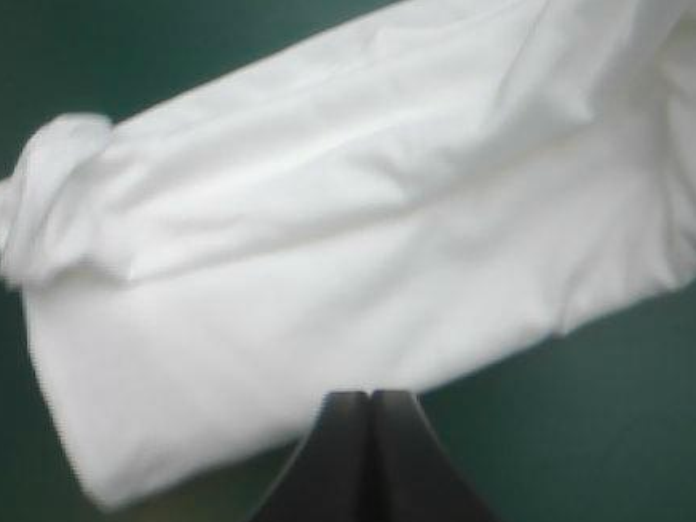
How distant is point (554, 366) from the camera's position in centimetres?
29.5

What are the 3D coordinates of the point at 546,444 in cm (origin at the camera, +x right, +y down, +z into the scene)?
(7.4, 6.8, 29.5)

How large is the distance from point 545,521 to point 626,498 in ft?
0.100

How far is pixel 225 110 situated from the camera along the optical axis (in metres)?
0.311

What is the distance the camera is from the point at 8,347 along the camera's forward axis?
32.6cm

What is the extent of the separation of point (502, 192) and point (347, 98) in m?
0.068

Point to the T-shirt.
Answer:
(390, 262)

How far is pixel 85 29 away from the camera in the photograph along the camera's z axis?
32.5 cm

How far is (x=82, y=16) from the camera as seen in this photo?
1.068ft

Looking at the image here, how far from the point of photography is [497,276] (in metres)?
0.288

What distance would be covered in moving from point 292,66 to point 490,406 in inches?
5.99

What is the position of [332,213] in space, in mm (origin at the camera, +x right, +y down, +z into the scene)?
(-6, -18, 289)

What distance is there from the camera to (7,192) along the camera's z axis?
32.3 centimetres

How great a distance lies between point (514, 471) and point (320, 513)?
0.229 metres

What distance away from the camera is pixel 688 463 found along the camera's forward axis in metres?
0.288
